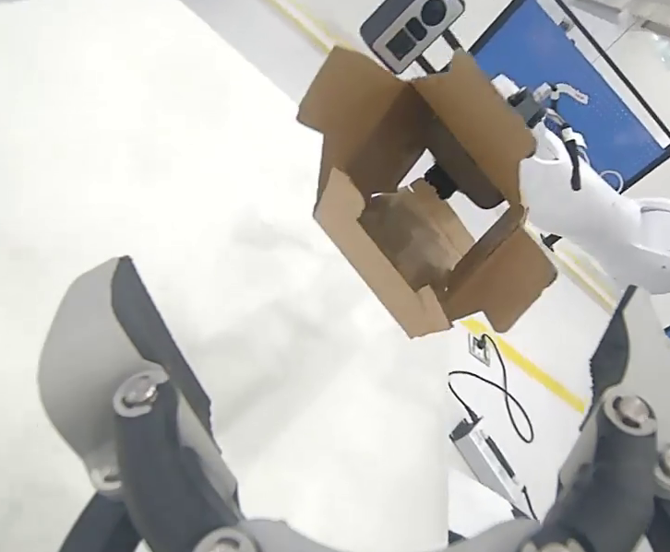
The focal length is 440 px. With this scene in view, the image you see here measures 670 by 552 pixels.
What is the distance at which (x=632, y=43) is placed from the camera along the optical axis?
465.2 cm

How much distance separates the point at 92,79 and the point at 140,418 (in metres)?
0.472

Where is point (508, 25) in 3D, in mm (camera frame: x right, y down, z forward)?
(1048, -1540, 2535)

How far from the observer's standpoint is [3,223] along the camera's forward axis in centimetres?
31.3

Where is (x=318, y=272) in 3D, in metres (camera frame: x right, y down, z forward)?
(-0.017, -0.004, 0.493)

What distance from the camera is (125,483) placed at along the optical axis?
68 millimetres

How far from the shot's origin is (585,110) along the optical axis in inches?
105.55

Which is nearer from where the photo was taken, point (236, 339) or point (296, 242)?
point (236, 339)

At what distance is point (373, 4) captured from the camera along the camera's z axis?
269.6 cm

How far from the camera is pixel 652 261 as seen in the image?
476 mm

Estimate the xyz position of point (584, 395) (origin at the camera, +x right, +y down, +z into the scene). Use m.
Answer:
(1.316, 0.640, 2.181)

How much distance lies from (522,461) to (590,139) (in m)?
2.283

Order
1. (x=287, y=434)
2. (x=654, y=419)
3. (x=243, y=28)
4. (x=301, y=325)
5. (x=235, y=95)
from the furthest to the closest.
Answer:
(x=243, y=28) → (x=235, y=95) → (x=301, y=325) → (x=287, y=434) → (x=654, y=419)

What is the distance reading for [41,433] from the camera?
0.843 feet

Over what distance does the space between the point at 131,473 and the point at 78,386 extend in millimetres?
21

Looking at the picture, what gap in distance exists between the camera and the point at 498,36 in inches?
101.62

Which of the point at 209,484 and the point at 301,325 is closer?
the point at 209,484

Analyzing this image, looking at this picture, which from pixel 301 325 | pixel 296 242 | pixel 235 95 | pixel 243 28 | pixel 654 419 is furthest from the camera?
pixel 243 28

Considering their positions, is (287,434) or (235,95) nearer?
(287,434)

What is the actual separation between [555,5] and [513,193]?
3.251m

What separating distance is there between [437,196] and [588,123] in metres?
3.062

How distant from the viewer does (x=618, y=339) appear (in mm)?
94

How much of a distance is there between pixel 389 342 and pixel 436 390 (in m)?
0.080
